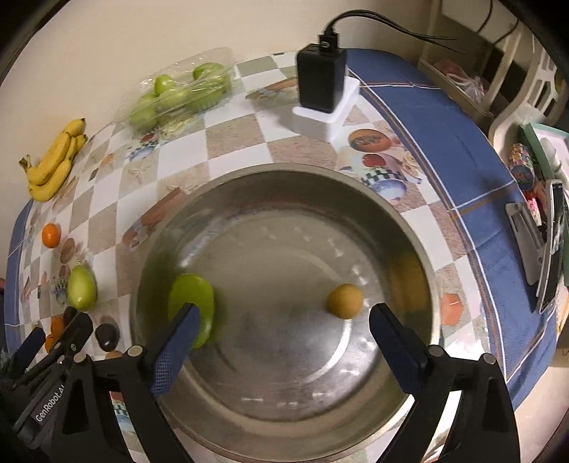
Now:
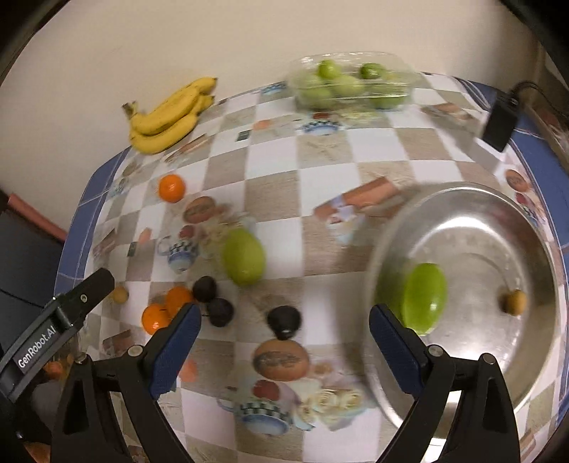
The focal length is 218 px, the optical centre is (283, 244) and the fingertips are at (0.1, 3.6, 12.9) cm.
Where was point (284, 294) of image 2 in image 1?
[110, 313]
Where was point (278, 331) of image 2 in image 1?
[101, 345]
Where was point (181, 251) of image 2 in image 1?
[60, 288]
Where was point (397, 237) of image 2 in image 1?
[154, 253]
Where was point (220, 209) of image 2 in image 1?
[77, 248]
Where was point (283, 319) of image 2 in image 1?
[101, 335]
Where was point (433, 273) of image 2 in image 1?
[189, 284]
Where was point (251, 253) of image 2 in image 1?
[78, 285]
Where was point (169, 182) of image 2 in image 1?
[47, 232]
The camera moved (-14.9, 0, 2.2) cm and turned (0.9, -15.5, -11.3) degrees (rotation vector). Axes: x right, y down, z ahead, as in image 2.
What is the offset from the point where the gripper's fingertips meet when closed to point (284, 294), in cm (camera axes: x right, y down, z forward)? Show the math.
In image 1: (110, 313)
Lens distortion: too large to triangulate
Depth by eye ≈ 19.6 cm
Right of the camera = (x - centre x) * depth / focal length = (284 - 283) * 19.6 / 218 = 0.1 cm
Down from the camera = (y - centre y) * depth / focal length = (294 - 244) * 19.6 / 218 = 4.5 cm
Offset = (right, down, depth) - fingertips = (0.1, 4.5, 19.6) - (0.1, 3.6, 12.9) = (0.0, 0.9, 6.7) cm
Between the fingers? no
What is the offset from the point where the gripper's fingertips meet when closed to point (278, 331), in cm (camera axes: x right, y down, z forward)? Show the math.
In image 1: (101, 345)
Lens distortion: too large to triangulate
Depth by eye ≈ 16.4 cm
Right of the camera ≈ -0.4 cm
Down from the camera ≈ 6.9 cm
Offset = (right, down, depth) - fingertips = (-0.4, 6.9, 16.4) - (0.1, 3.6, 12.9) = (-0.5, 3.3, 3.5) cm
Between the fingers? no
